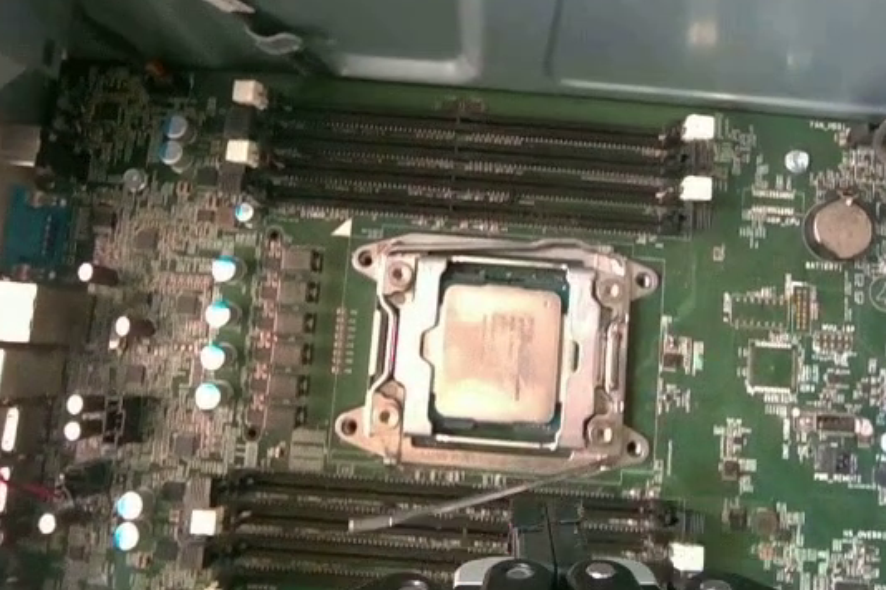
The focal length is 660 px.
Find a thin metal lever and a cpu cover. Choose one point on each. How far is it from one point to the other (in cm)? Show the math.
Thin metal lever: at (473, 502), depth ≈ 21.2 cm
Cpu cover: at (598, 343), depth ≈ 21.4 cm
Offset across the image ≈ 6.5 cm
Depth offset = 21.4 - 21.2 = 0.2 cm
Straight-line distance = sqrt(offset across the image^2 + depth offset^2) = sqrt(6.5^2 + 0.2^2) = 6.5 cm
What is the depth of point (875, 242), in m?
0.23
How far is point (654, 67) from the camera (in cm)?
20.8
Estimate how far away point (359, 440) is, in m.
0.21
